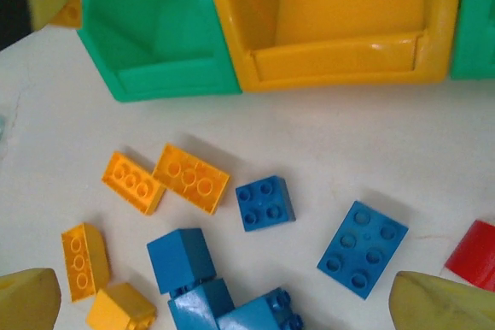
If the robot was trying to centre the blue brick at pixel column 367, row 239, did its aim overshoot to the right?
[A] yes
[B] no
Answer:
[B] no
Moving the blue brick at pixel column 367, row 239 which way, left or right, would make it less off-centre in the picture?
[A] left
[B] right
Answer:
[A] left
